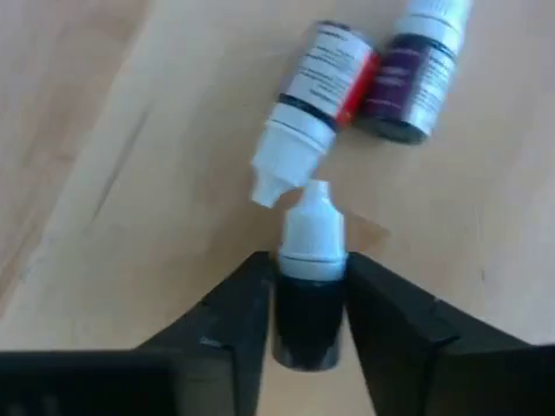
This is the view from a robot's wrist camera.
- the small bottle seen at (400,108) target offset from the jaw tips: 0.7 inches to the right, 1.8 inches up, 0.2 inches back
